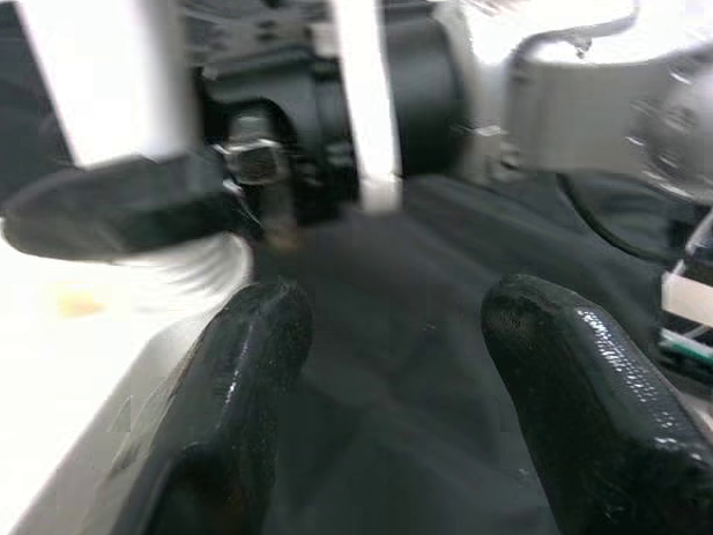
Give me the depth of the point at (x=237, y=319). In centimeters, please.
7

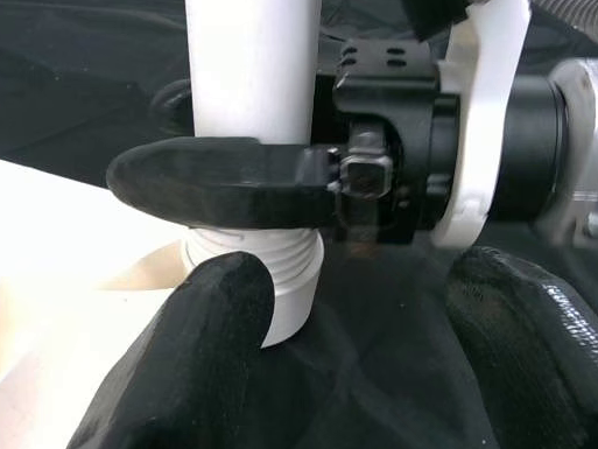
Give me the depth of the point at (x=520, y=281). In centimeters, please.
7

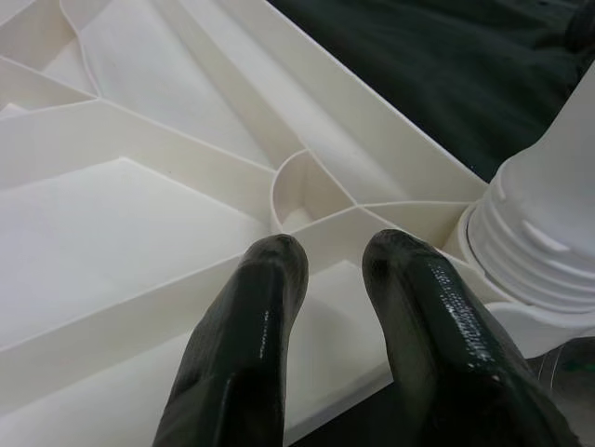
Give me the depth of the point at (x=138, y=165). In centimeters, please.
18

